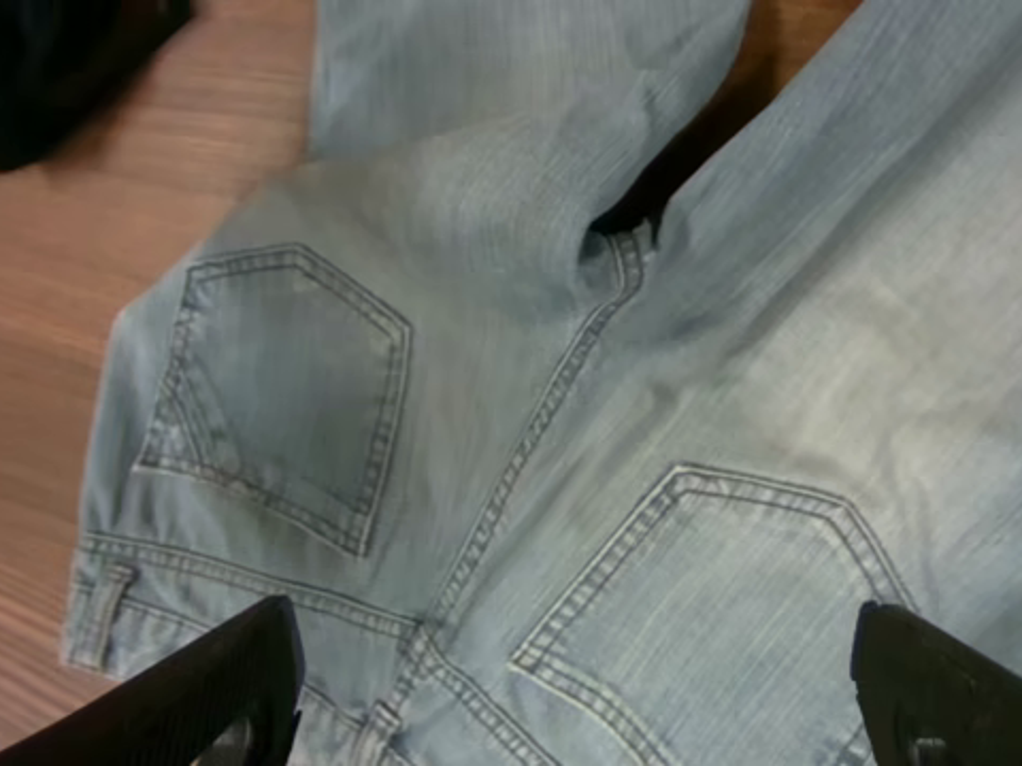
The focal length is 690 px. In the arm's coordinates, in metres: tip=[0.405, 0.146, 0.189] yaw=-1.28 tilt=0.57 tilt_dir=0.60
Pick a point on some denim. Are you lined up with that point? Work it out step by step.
Denim: at (578, 454)
Spot straight below the gripper: (683, 515)
Offset right in the image ≈ -0.046 m
Offset up in the image ≈ 0.025 m
Image right, in the arm's axes = (cos(yaw), sin(yaw)) = (cos(-1.28), sin(-1.28)) = (0.287, -0.958)
Image up, in the arm's axes = (-sin(yaw), cos(yaw)) = (0.958, 0.287)
Move = offset right × image right + offset up × image up = -0.046 × (0.287, -0.958) + 0.025 × (0.958, 0.287) = (0.011, 0.051) m
New position = tip + move = (0.405, 0.146) + (0.011, 0.051) = (0.416, 0.197) m
Distance to move = √(0.011² + 0.051²) = 0.052 m
Lined up (within 0.02 m)? 0.052 ≥ 0.02, so no
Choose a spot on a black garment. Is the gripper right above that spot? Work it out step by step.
Black garment: at (28, 62)
Spot straight below the gripper: (683, 515)
Offset right in the image ≈ -0.338 m
Offset up in the image ≈ 0.228 m
Image right, in the arm's axes = (cos(yaw), sin(yaw)) = (cos(-1.28), sin(-1.28)) = (0.287, -0.958)
Image up, in the arm's axes = (-sin(yaw), cos(yaw)) = (0.958, 0.287)
Move = offset right × image right + offset up × image up = -0.338 × (0.287, -0.958) + 0.228 × (0.958, 0.287) = (0.121, 0.389) m
New position = tip + move = (0.405, 0.146) + (0.121, 0.389) = (0.526, 0.535) m
Distance to move = √(0.121² + 0.389²) = 0.407 m
Lined up (within 0.02 m)? 0.407 ≥ 0.02, so no
